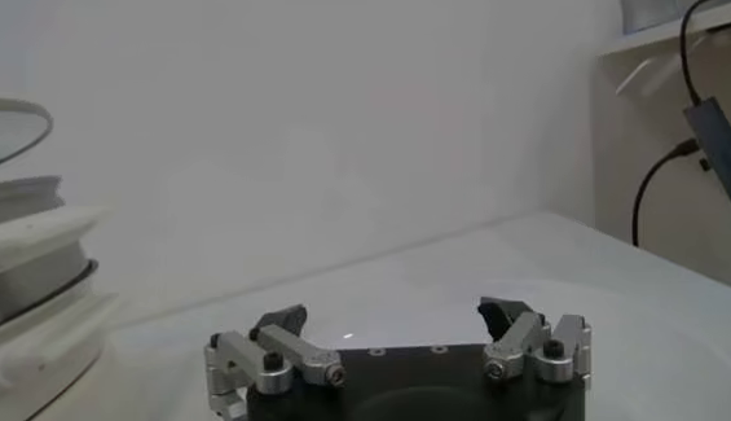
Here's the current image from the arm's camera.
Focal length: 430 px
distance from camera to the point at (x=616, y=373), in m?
0.270 m

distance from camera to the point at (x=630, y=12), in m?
0.529 m

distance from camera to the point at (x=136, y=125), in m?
0.599 m

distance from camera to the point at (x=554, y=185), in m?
0.629 m

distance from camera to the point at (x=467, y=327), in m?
0.382 m

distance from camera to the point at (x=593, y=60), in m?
0.587 m

